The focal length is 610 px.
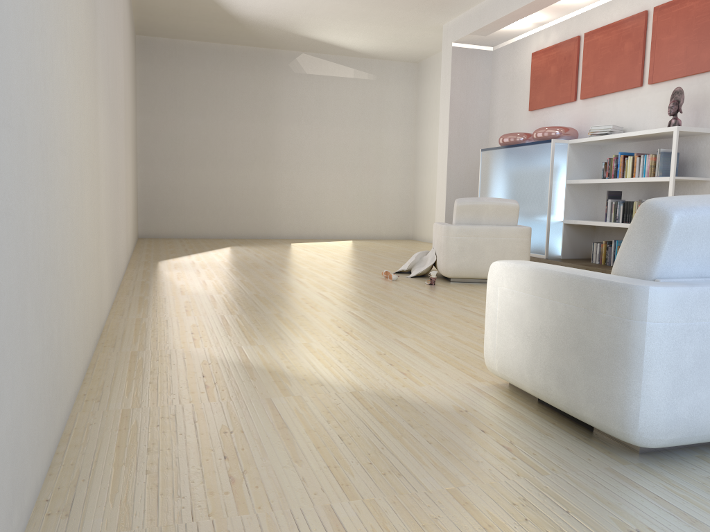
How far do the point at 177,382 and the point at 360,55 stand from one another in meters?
10.3

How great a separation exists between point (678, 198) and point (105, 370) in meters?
2.43

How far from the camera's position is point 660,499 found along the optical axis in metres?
1.70

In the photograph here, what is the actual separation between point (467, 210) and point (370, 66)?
23.0ft

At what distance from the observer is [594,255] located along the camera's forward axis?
6.87m

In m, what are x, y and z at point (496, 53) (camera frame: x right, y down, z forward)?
(2.19, -3.30, 9.55)

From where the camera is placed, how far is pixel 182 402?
240 cm

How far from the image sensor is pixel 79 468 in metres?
1.80

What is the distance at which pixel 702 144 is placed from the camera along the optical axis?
597 cm

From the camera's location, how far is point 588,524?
5.12ft

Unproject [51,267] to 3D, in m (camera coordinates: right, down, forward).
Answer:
(-0.93, 0.00, 1.88)

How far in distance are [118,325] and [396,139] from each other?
9.51m

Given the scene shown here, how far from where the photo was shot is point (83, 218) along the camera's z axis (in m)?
2.72

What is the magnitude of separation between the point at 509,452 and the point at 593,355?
0.43 meters

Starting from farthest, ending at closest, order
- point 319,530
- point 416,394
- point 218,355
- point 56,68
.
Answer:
point 218,355
point 416,394
point 56,68
point 319,530

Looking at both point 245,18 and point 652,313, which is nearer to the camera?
point 652,313

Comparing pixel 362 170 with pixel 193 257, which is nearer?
pixel 193 257

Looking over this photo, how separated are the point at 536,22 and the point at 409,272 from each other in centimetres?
407

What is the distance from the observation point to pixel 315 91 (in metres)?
11.9

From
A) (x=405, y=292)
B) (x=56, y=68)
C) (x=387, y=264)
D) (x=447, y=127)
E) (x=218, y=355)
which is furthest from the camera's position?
(x=447, y=127)

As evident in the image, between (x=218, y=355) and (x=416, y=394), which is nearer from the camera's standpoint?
(x=416, y=394)

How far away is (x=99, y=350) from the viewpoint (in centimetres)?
317

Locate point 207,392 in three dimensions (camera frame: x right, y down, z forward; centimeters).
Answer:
(-61, 52, 253)
